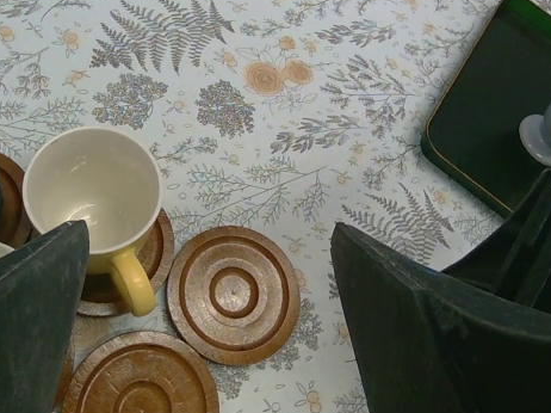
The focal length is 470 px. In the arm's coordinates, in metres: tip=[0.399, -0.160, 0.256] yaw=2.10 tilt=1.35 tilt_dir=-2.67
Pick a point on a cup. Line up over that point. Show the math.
Cup: at (90, 173)
Going straight down, the gripper lands at: (152, 315)
Error right in the picture ≈ -0.046 m
Error up in the picture ≈ 0.092 m
Picture right, in the arm's axes = (cos(yaw), sin(yaw)) = (cos(2.10), sin(2.10)) = (-0.505, 0.863)
Picture up, in the arm's axes = (-sin(yaw), cos(yaw)) = (-0.863, -0.505)
Move = error right × picture right + error up × picture up = -0.046 × (-0.505, 0.863) + 0.092 × (-0.863, -0.505) = (-0.056, -0.086) m
Goal = tip + move = (0.399, -0.160) + (-0.056, -0.086) = (0.343, -0.246) m
Length of the move = √((-0.056)² + (-0.086)²) = 0.103 m
Lined up already (within 0.02 m)? 0.103 ≥ 0.02, so no
